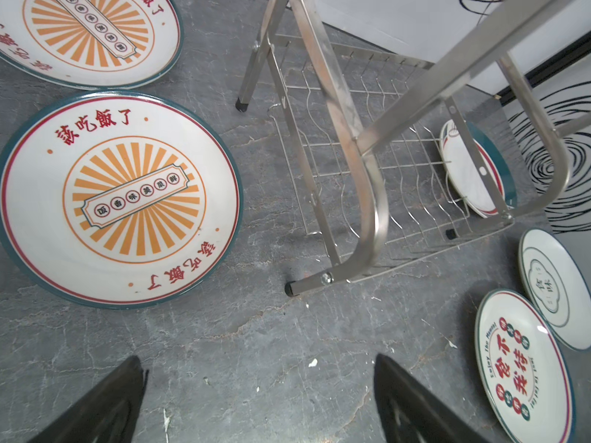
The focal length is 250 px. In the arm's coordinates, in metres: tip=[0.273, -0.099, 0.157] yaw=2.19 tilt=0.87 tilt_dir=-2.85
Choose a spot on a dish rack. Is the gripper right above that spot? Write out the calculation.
Dish rack: pixel (381, 205)
Spot straight below the gripper: (199, 341)
Gap right in the picture ~ 0.083 m
Gap up in the picture ~ 0.076 m
Picture right, in the arm's axes = (cos(yaw), sin(yaw)) = (cos(2.19), sin(2.19)) = (-0.580, 0.814)
Picture up, in the arm's axes = (-sin(yaw), cos(yaw)) = (-0.814, -0.580)
Move = gap right * picture right + gap up * picture up = 0.083 * (-0.580, 0.814) + 0.076 * (-0.814, -0.580) = (-0.110, 0.023) m
Target = tip + move = (0.273, -0.099) + (-0.110, 0.023) = (0.163, -0.076) m
Distance to move = sqrt((-0.110)**2 + 0.023**2) = 0.112 m
Lined up (within 0.02 m)? 0.112 >= 0.02, so no
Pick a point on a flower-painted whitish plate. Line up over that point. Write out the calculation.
Flower-painted whitish plate: pixel (118, 189)
Spot straight below the gripper: (199, 341)
Gap right in the picture ~ -0.085 m
Gap up in the picture ~ 0.127 m
Picture right, in the arm's axes = (cos(yaw), sin(yaw)) = (cos(2.19), sin(2.19)) = (-0.580, 0.814)
Picture up, in the arm's axes = (-sin(yaw), cos(yaw)) = (-0.814, -0.580)
Move = gap right * picture right + gap up * picture up = -0.085 * (-0.580, 0.814) + 0.127 * (-0.814, -0.580) = (-0.054, -0.143) m
Target = tip + move = (0.273, -0.099) + (-0.054, -0.143) = (0.219, -0.242) m
Distance to move = sqrt((-0.054)**2 + (-0.143)**2) = 0.153 m
Lined up before the move (within 0.02 m)? 0.153 >= 0.02, so no
